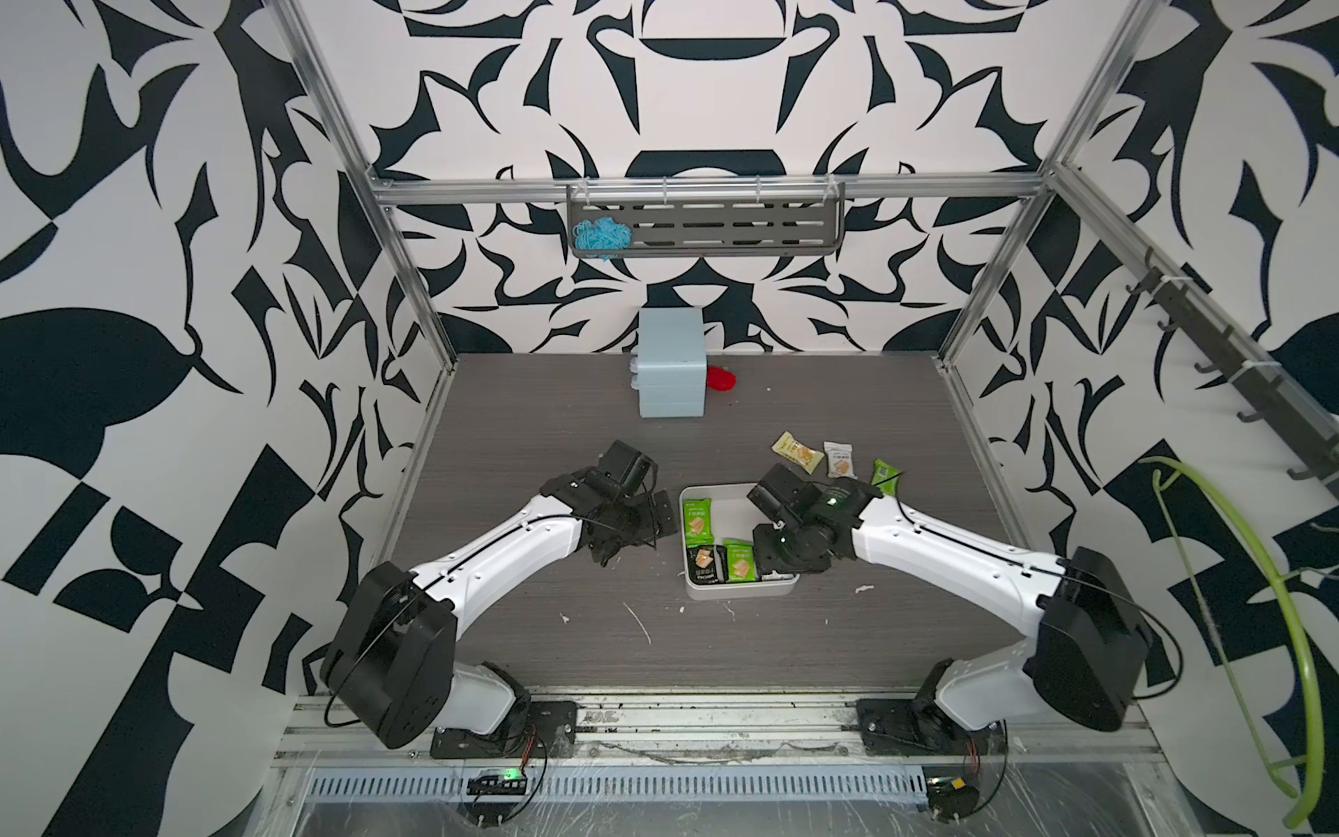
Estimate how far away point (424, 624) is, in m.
0.419
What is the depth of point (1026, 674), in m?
0.488
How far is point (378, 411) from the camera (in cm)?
99.8
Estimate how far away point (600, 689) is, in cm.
80.4
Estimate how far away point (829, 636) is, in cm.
84.0
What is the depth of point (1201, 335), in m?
0.651
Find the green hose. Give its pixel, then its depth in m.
(1273, 764), 0.548 m
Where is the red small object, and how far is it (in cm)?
(719, 379), 117.5 cm
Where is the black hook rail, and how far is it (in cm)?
(1224, 349), 60.2 cm
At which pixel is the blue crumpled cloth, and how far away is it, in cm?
(604, 237), 92.5 cm
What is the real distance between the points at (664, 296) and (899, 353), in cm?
57.0
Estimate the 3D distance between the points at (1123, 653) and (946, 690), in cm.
23.3
